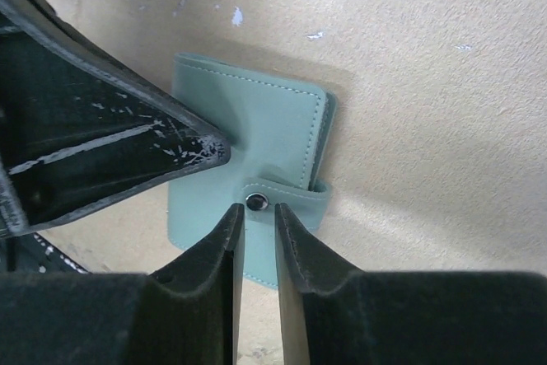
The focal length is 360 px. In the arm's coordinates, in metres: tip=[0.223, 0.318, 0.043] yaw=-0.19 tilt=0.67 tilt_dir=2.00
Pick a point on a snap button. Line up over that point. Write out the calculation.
Snap button: pixel (257, 200)
Going straight down, the gripper lands at: (273, 196)
Error right in the picture ≈ -0.007 m
Error up in the picture ≈ -0.003 m
Picture right, in the arm's axes = (cos(yaw), sin(yaw)) = (cos(-0.19), sin(-0.19)) = (0.982, -0.189)
Picture up, in the arm's axes = (-sin(yaw), cos(yaw)) = (0.189, 0.982)
Move = error right × picture right + error up × picture up = -0.007 × (0.982, -0.189) + (-0.003) × (0.189, 0.982) = (-0.007, -0.002) m
Target = tip + move = (0.223, 0.318) + (-0.007, -0.002) = (0.216, 0.316) m
Distance to move = √((-0.007)² + (-0.002)²) = 0.007 m
Lined up before moving (within 0.02 m)? 0.007 < 0.02, so yes
